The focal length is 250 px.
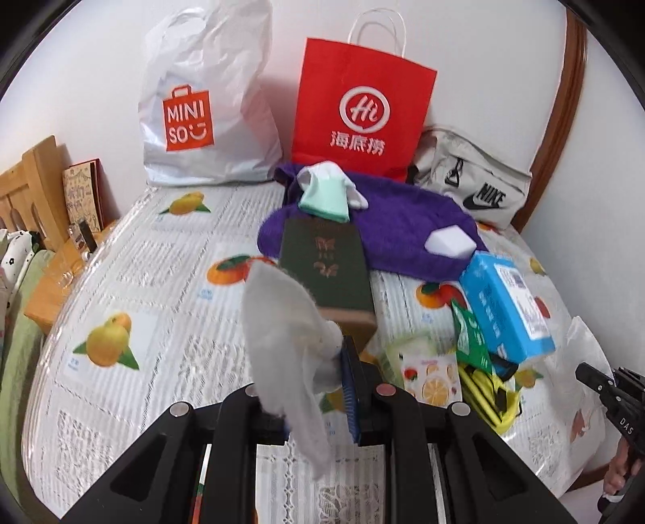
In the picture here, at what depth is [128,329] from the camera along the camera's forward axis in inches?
7.43

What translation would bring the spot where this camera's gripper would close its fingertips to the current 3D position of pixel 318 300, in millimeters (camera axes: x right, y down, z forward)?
(0, -20, 49)

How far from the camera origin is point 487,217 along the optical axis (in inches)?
18.28

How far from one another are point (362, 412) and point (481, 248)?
0.384 meters

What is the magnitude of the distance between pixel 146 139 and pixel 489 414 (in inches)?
22.69

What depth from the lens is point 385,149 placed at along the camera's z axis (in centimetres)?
39.4

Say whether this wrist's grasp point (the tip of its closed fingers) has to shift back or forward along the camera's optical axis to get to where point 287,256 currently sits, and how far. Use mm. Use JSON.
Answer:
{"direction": "forward", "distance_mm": 77}

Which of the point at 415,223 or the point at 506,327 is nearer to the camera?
the point at 506,327

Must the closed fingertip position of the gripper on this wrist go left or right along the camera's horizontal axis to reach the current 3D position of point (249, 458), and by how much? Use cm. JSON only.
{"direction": "left", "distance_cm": 1.9}

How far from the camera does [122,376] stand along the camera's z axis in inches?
6.22

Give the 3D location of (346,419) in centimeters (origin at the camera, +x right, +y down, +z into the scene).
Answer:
(2.3, 11.4, 17.9)

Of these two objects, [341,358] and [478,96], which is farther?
[478,96]

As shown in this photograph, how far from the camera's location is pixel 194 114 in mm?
258

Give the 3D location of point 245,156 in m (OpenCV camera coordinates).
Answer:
(-0.117, -0.196, 0.347)

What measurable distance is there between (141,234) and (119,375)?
0.669 feet

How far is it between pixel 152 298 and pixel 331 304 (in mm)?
189

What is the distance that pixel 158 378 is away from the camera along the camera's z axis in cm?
16.8

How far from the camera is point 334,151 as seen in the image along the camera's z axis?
40.2 cm

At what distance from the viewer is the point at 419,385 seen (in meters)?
0.170

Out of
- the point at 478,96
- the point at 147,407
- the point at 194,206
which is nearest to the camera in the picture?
the point at 147,407

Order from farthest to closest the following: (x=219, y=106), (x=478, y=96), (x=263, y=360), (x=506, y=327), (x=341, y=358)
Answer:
(x=478, y=96)
(x=219, y=106)
(x=506, y=327)
(x=341, y=358)
(x=263, y=360)

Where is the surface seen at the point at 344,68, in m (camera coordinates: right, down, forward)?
(0.040, -0.338, 0.287)

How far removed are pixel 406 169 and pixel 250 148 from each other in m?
0.289

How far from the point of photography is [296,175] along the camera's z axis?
13.97 inches

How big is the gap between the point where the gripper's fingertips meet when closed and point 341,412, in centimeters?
9.3

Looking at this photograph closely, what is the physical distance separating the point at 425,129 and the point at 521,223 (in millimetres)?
509

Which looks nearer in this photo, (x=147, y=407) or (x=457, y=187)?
(x=147, y=407)
